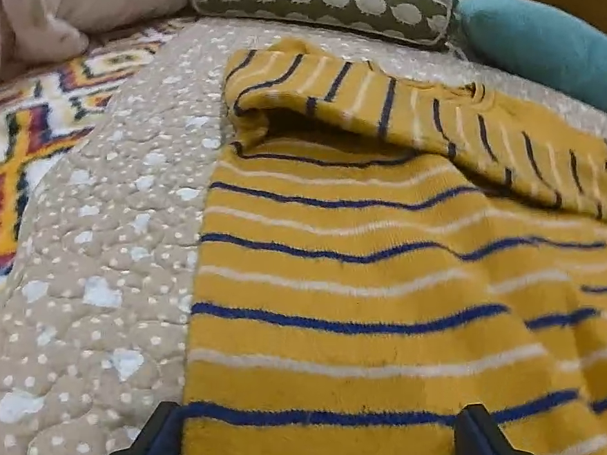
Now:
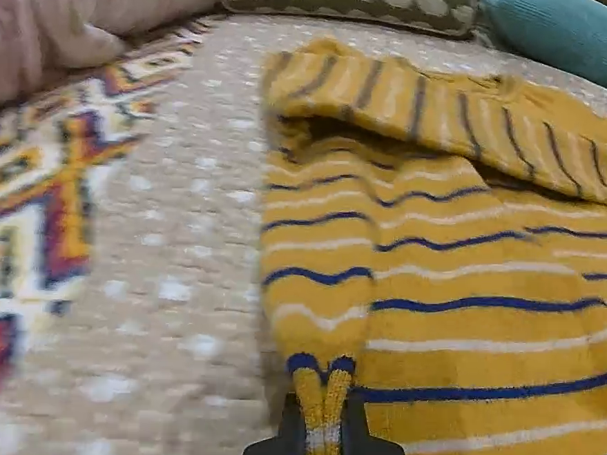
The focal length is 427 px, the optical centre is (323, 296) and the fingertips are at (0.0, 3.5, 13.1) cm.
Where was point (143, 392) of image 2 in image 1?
[53, 415]
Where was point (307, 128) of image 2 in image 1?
[266, 122]
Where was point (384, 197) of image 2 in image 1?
[348, 197]
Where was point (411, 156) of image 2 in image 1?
[378, 160]
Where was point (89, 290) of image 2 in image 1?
[12, 291]
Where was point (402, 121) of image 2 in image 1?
[371, 117]
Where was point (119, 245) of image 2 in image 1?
[50, 243]
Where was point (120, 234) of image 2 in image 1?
[53, 231]
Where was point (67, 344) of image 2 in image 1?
out of view
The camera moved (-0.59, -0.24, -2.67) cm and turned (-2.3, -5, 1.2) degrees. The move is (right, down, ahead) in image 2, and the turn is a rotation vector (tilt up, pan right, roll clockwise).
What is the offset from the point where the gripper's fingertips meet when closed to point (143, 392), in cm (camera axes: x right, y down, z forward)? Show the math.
In image 1: (53, 415)
Lens distortion: too large to triangulate
Depth ≈ 13.8 cm
Right of the camera ≈ -6.3 cm
Down from the camera ≈ 3.4 cm
Offset = (right, down, depth) − fingertips = (-6.3, 3.4, 13.8) − (0.0, 3.5, 13.1) = (-6.3, -0.1, 0.7) cm
Is that point where the fingertips would close? no
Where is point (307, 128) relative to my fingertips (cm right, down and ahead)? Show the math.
In image 1: (266, 122)
Lens distortion: small
Without the rotation = (266, 122) rotated by (2.3, 5, -1.2) degrees = (299, 104)
Disparity in y = 104 − 128 = -24 px
Pixels from centre = 104 − 296 = -192 px
Depth = (focal length × move down − pixels from centre × move ahead) / disparity = (427 × (-0.24) − (-192) × (-2.67)) / (-24) = (-102.48 − 512.64) / (-24) = -615.12 / (-24) = 25.6 cm
Right of the camera ≈ -1.0 cm
Down from the camera ≈ -10.7 cm
Offset = (right, down, depth) − fingertips = (-1.0, -10.7, 25.6) − (0.0, 3.5, 13.1) = (-1.0, -14.2, 12.5) cm
Is that point where the fingertips would close? no
